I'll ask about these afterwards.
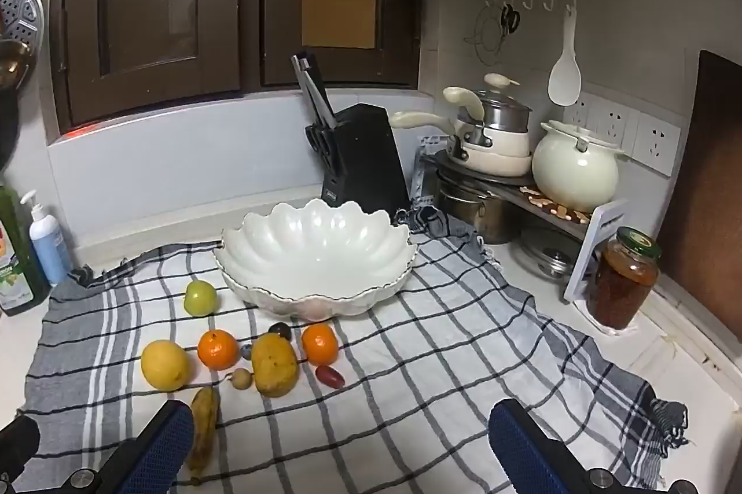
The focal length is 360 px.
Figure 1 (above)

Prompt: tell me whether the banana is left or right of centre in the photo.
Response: left

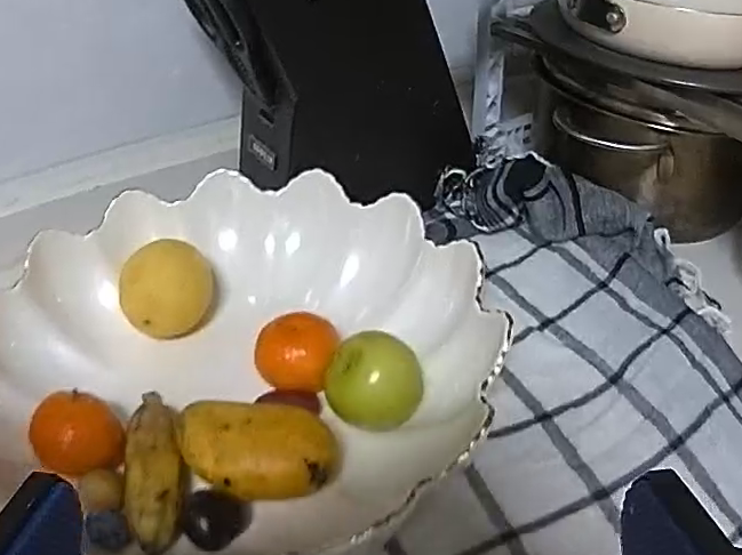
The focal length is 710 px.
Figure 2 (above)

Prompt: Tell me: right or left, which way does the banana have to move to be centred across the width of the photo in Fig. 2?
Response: right

